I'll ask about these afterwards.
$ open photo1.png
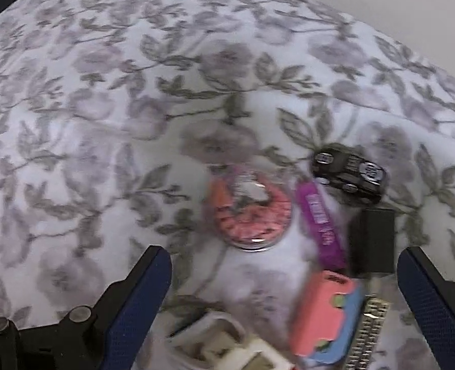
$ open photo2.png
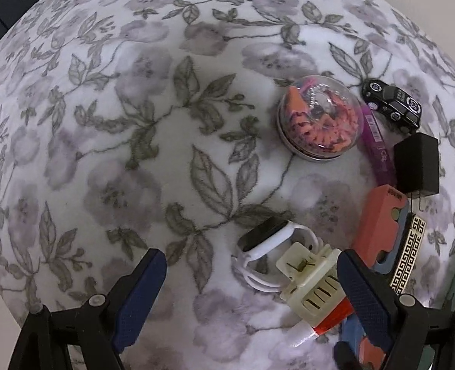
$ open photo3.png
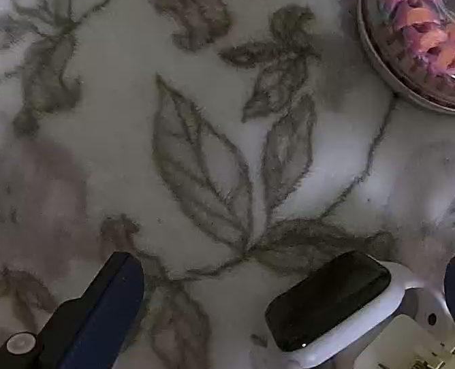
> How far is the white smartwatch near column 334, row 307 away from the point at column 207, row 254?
1.9in
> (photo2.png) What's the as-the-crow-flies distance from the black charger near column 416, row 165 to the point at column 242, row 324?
7.6in
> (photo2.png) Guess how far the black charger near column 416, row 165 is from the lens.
5.9in
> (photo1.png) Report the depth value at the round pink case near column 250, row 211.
9.6in
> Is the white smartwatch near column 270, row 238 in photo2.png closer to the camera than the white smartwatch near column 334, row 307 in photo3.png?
Nope
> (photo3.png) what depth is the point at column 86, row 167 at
5.5in
